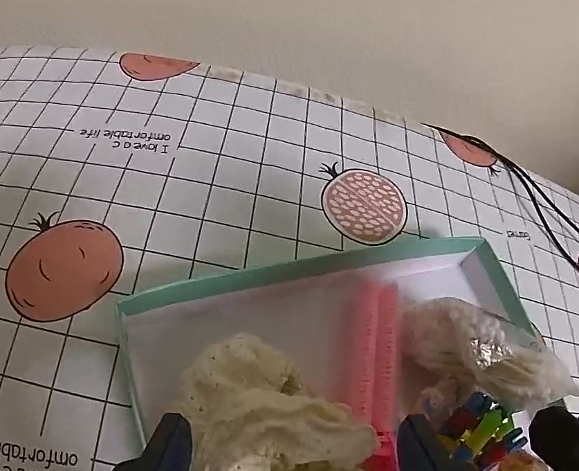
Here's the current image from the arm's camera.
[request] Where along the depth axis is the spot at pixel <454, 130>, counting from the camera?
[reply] 438 millimeters
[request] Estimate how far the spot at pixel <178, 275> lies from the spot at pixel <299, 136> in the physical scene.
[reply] 150 millimeters
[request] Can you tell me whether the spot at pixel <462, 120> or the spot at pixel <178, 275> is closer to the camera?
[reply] the spot at pixel <178, 275>
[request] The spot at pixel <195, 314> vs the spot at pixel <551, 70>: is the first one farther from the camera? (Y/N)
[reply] N
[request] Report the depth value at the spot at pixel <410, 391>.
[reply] 200 millimeters
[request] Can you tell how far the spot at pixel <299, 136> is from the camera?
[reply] 320 millimeters
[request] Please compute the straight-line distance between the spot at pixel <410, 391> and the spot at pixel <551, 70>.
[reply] 367 millimeters
